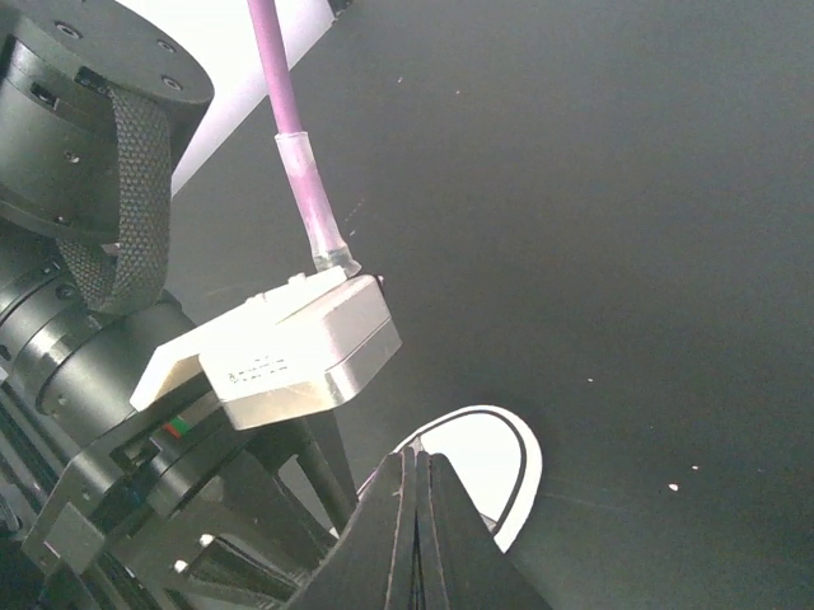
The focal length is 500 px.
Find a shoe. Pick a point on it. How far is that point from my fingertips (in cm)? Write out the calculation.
Where the fingertips would meet: at (416, 479), depth ≈ 9.6 cm
Shoe: at (490, 445), depth ≈ 29.5 cm
Ahead = object depth - fingertip depth = 29.5 - 9.6 = 19.9 cm
Right of the fingertips ≈ 5.0 cm
Down from the fingertips ≈ 4.9 cm
Straight-line distance = √(ahead² + right² + down²) = √(19.9² + 5.0² + 4.9²) = 21.1 cm
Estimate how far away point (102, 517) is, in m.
0.138
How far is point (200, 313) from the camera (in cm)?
49.5
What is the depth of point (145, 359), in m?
0.166
